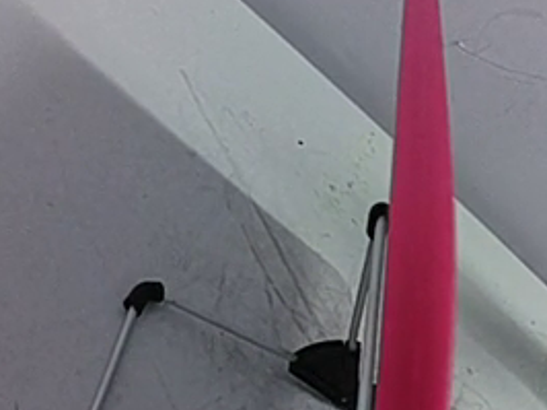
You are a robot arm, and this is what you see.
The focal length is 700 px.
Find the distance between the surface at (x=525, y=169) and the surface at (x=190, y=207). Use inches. 15.9
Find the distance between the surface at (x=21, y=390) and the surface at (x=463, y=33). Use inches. 21.0
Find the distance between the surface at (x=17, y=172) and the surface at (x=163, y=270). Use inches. 3.9
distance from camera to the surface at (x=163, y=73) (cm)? 51.9
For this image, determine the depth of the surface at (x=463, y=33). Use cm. 65.9
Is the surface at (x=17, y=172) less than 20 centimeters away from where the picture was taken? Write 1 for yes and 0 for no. 0
